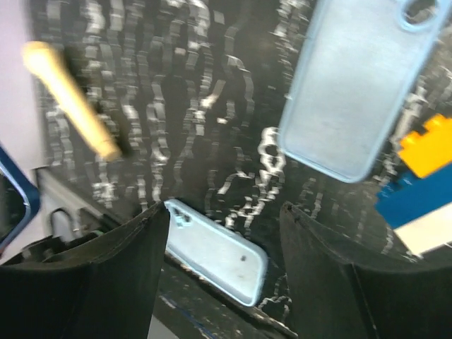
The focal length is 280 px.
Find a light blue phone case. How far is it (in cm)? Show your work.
Position in the image: (363, 58)
Opposite edges: (303, 46), (405, 95)
Size in pixels = √((405 − 303)² + (95 − 46)²) = 113 px
True size ≈ 8.2 cm
Distance = focal length × true size / size in pixels = 280 × 8.2 / 113 = 20.3 cm
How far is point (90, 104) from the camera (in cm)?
43.1
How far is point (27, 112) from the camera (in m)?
0.591
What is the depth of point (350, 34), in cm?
19.3
